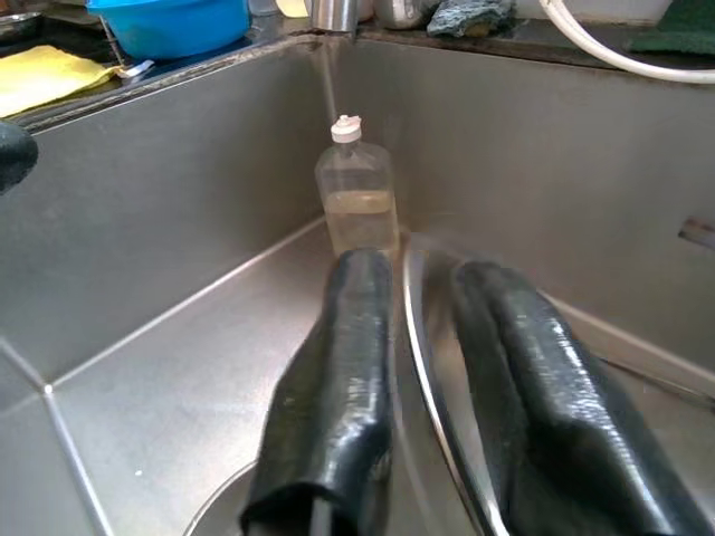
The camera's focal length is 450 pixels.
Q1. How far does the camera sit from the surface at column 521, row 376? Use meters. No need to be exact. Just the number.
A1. 0.06

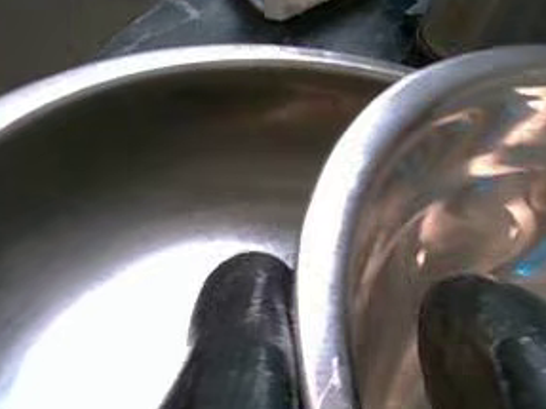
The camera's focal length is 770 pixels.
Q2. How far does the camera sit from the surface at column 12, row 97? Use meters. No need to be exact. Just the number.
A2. 0.13

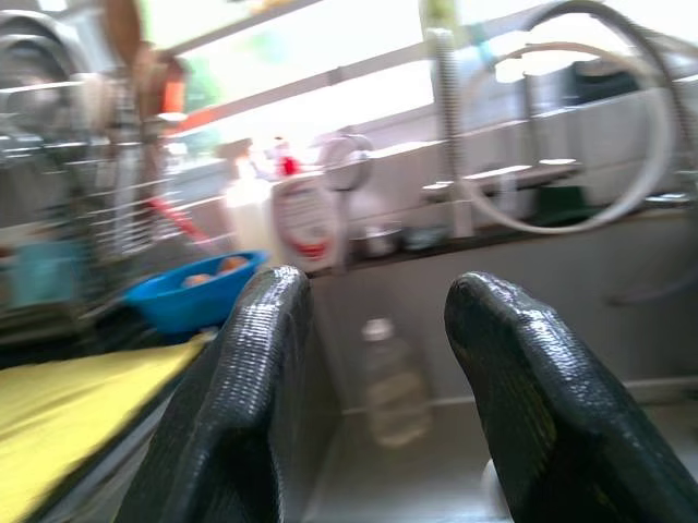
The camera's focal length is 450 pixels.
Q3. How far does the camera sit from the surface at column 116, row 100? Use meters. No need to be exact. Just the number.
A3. 0.55

